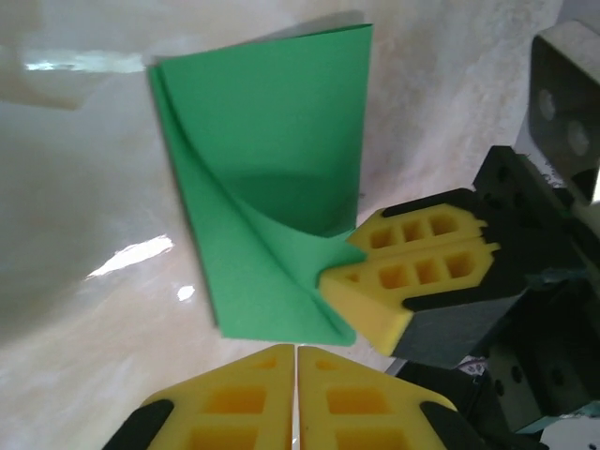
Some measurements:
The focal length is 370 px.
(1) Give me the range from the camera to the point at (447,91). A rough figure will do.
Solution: around 24 cm
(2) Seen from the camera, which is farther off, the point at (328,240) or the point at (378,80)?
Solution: the point at (378,80)
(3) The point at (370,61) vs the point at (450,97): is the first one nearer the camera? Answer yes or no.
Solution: yes
